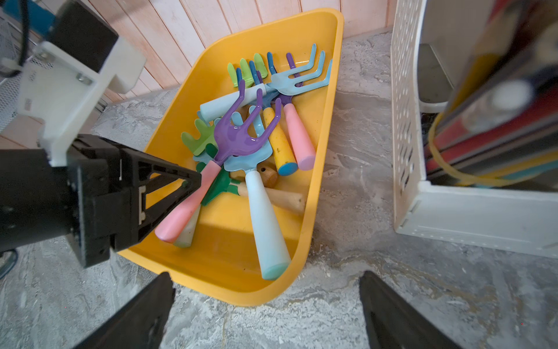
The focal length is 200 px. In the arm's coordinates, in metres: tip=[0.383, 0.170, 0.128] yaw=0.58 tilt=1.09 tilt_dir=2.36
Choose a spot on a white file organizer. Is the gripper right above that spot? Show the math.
White file organizer: at (495, 218)
Spot straight below the gripper: (314, 297)
Offset right in the picture: about 0.125 m
Offset up in the picture: about 0.034 m
Picture right, in the arm's axes = (cos(yaw), sin(yaw)) = (cos(0.58), sin(0.58)) = (0.836, 0.548)
Picture up, in the arm's axes = (-sin(yaw), cos(yaw)) = (-0.548, 0.836)
Move = offset right * picture right + offset up * picture up = 0.125 * (0.836, 0.548) + 0.034 * (-0.548, 0.836) = (0.086, 0.097) m
New position = tip + move = (0.383, 0.170) + (0.086, 0.097) = (0.469, 0.267) m
Distance to move = sqrt(0.086^2 + 0.097^2) = 0.130 m
Lined up (within 0.02 m)? 0.130 >= 0.02, so no
